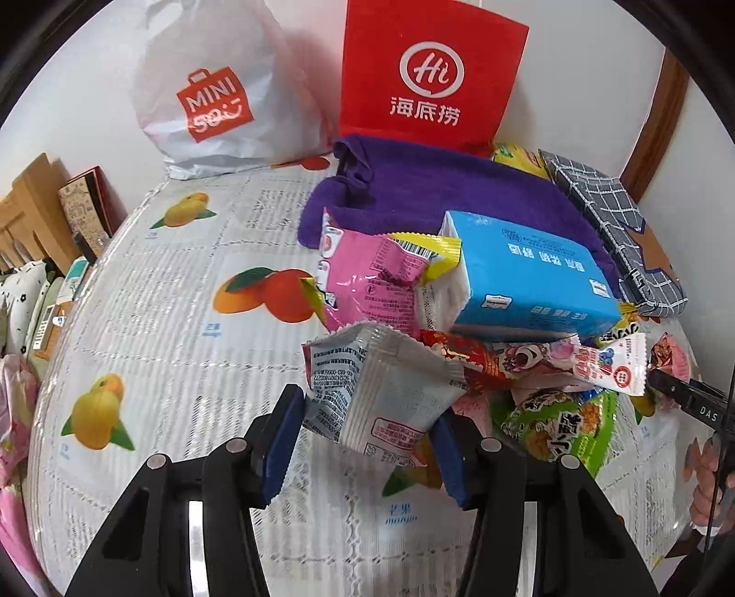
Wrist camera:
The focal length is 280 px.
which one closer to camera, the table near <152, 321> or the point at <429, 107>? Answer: The table near <152, 321>
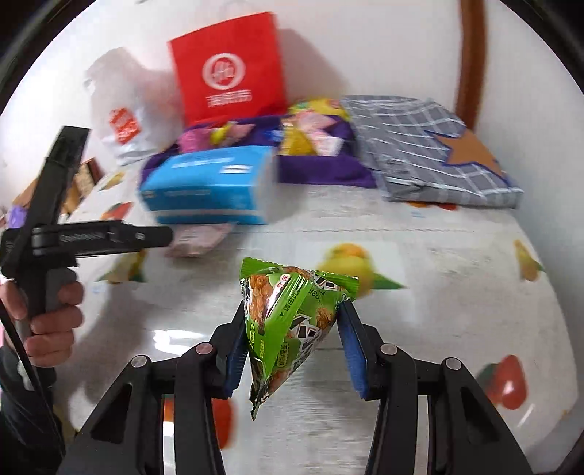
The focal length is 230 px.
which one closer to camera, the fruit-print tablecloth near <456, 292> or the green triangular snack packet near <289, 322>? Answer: The green triangular snack packet
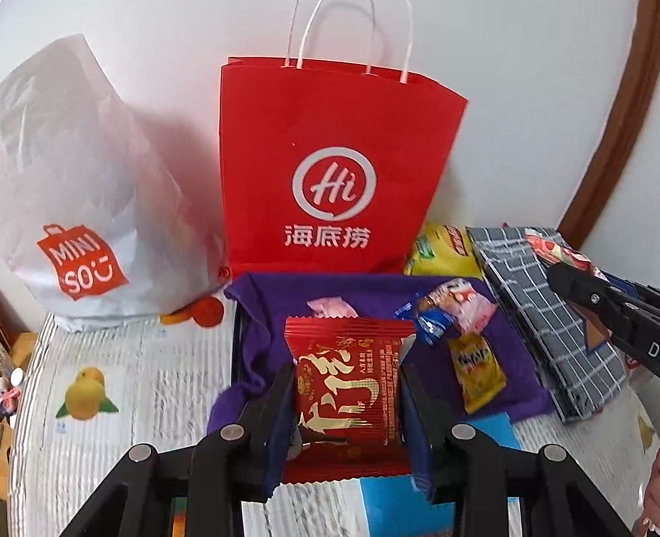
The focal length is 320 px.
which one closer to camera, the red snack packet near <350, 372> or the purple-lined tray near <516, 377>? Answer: The red snack packet
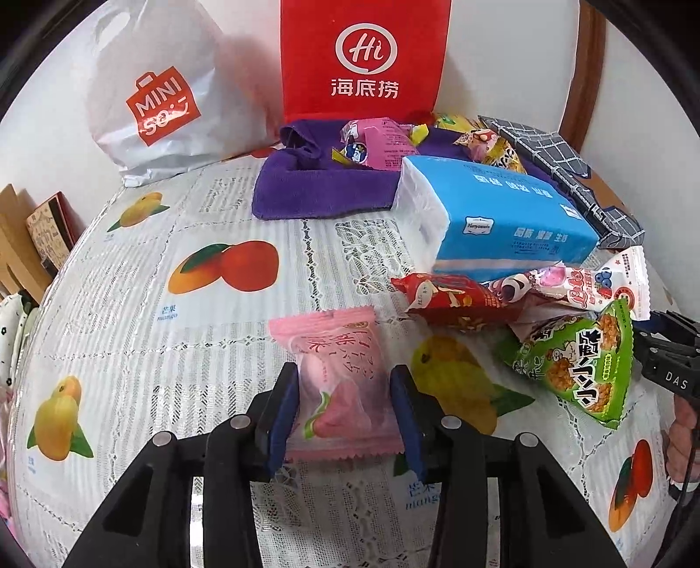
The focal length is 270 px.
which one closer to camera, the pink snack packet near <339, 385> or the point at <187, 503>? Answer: The point at <187, 503>
